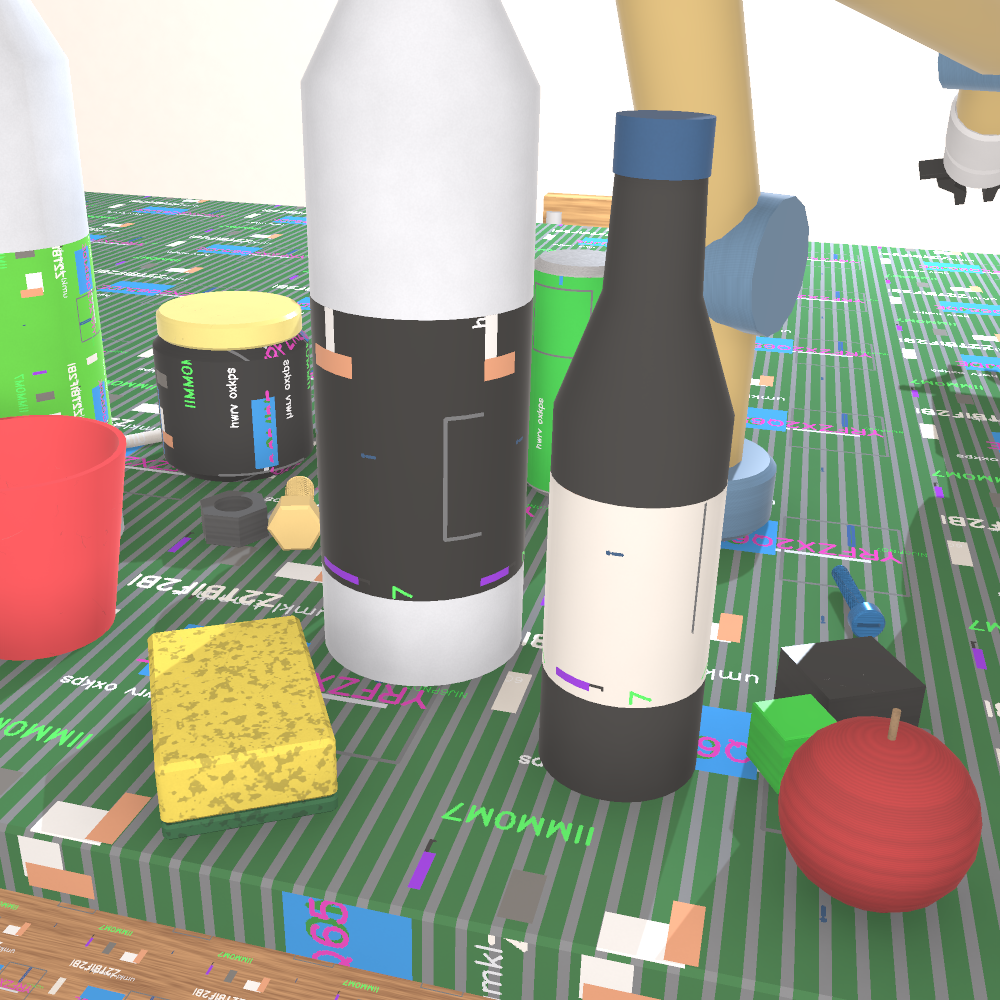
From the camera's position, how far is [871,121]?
334.9cm

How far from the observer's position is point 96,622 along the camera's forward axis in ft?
1.635

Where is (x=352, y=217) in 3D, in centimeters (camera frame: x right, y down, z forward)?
(-5.2, -10.0, 40.3)

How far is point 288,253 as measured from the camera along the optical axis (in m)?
1.259

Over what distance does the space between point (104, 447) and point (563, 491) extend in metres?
0.240

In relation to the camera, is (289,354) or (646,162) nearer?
(646,162)

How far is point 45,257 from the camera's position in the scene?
51.2cm

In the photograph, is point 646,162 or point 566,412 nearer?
point 646,162

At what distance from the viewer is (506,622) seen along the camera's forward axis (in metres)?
0.485

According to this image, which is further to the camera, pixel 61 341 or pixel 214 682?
pixel 61 341

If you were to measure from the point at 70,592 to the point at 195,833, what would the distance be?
0.141 m

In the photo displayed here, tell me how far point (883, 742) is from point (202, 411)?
42.8cm

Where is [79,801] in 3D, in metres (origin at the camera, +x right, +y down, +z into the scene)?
(-0.148, 0.106, 0.402)

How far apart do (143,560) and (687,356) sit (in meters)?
0.331

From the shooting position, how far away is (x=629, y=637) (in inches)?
15.02

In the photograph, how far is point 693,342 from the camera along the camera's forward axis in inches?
13.96

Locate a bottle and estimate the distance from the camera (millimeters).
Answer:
(638,485), 360 millimeters

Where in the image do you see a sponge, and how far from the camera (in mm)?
(238,727), 394 mm

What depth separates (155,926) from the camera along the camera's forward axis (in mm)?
1558
